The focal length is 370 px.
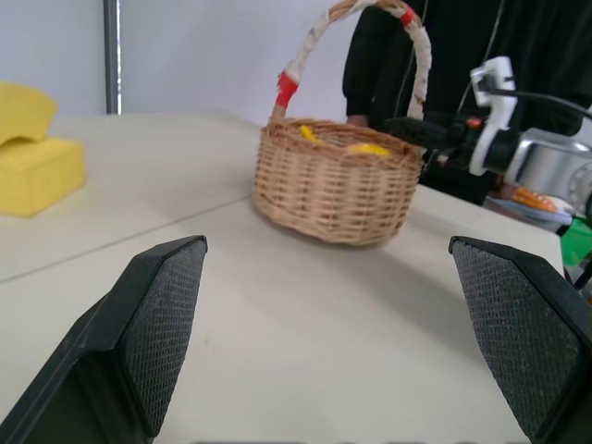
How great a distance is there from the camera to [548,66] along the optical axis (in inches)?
29.19

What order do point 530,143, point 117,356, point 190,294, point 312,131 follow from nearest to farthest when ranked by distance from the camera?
point 117,356, point 190,294, point 530,143, point 312,131

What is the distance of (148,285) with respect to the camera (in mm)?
68

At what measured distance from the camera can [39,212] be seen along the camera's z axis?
0.352 m

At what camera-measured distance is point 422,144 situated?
1.263ft

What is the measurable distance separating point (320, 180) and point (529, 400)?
12.25 inches

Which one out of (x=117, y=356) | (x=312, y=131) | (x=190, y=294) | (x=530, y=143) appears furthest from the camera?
(x=312, y=131)

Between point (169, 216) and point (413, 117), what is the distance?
29.0 cm

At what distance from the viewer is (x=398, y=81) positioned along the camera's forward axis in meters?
0.817

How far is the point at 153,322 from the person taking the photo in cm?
6.8

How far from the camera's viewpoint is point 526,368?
0.070m

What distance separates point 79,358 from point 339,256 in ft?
1.093

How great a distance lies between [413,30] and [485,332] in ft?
1.268

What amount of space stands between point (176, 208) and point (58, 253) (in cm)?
13.3

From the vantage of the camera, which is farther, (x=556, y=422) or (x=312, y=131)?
(x=312, y=131)

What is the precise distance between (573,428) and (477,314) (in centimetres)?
3.1

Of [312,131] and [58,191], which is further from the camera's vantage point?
[312,131]

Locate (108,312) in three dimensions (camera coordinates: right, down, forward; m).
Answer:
(-0.033, 0.016, 0.063)

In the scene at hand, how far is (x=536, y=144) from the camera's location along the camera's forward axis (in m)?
0.336

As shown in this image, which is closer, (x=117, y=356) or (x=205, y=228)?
(x=117, y=356)

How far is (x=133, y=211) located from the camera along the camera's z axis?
388mm

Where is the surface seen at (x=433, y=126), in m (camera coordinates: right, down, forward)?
(0.143, -0.101, 0.379)

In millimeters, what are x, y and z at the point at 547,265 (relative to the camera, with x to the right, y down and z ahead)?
(51, 9, 74)
